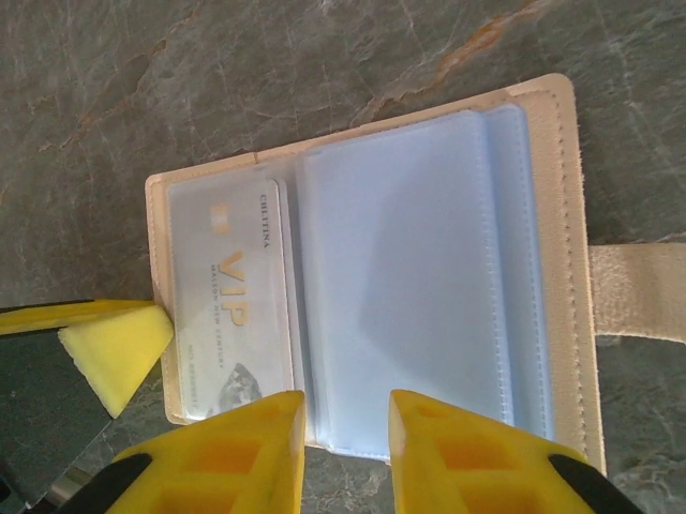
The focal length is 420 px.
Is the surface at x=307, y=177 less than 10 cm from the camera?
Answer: Nope
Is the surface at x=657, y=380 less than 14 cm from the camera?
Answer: Yep
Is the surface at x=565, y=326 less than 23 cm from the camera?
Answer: Yep
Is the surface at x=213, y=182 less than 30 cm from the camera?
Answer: Yep
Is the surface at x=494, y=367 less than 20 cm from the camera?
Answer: Yep
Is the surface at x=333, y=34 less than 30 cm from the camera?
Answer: Yep
